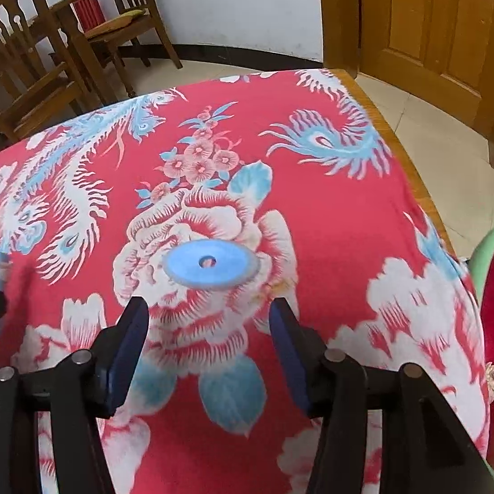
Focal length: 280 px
the disc seen at (x=204, y=264) real width:
2.8 cm
real length of the disc seen at (x=204, y=264):
5.4 cm
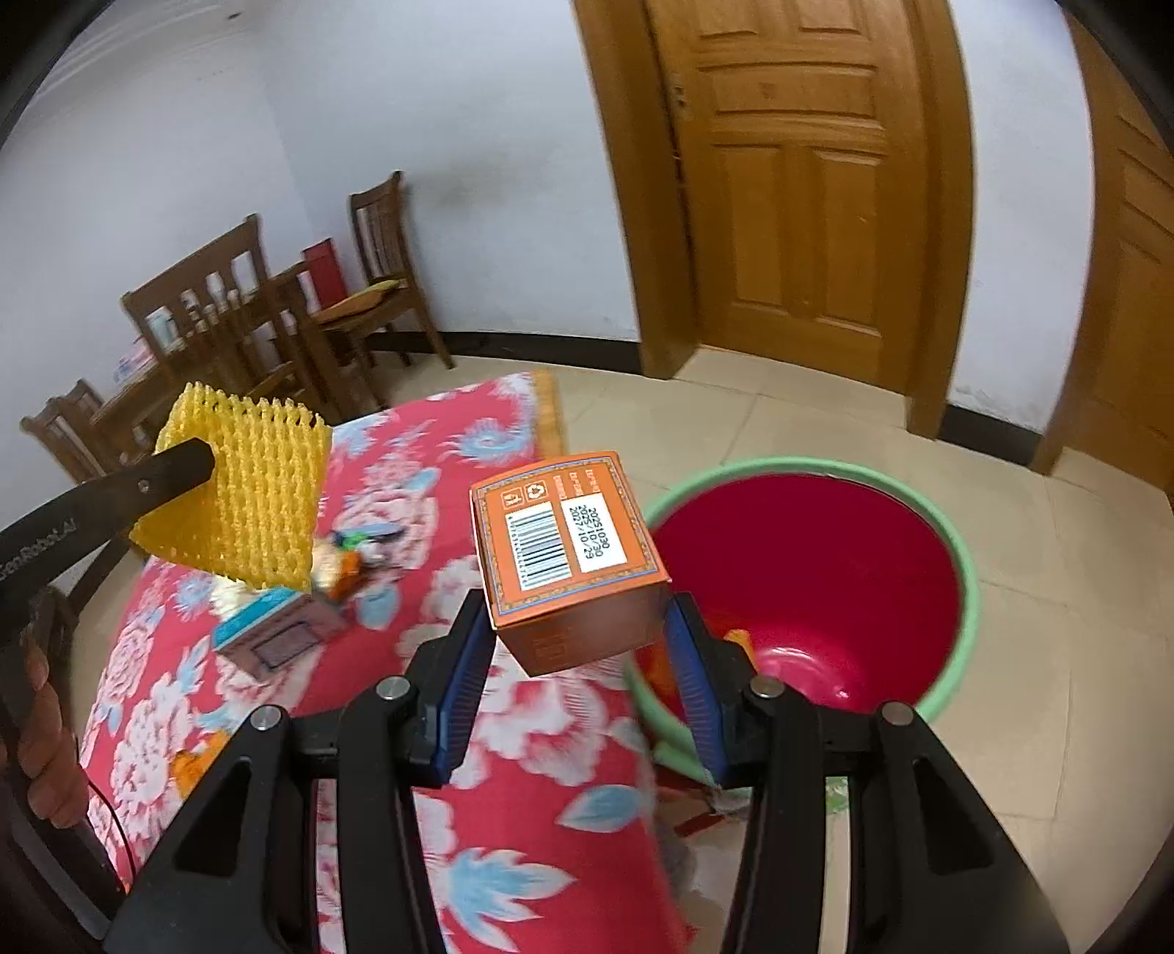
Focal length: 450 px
the orange box seen at (x=572, y=571) real width:
4.2 cm
